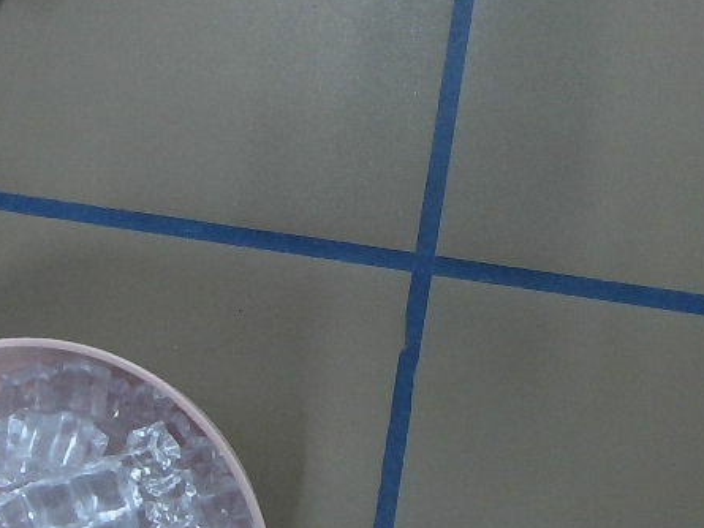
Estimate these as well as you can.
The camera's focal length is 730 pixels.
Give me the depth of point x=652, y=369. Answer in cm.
37.2 centimetres.
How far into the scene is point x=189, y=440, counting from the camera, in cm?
32.1 centimetres.
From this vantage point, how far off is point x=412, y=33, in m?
0.386 metres.
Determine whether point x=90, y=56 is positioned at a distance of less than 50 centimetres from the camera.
Yes.
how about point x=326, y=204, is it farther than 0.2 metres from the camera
Yes.
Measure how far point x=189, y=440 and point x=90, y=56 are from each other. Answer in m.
0.214 metres.
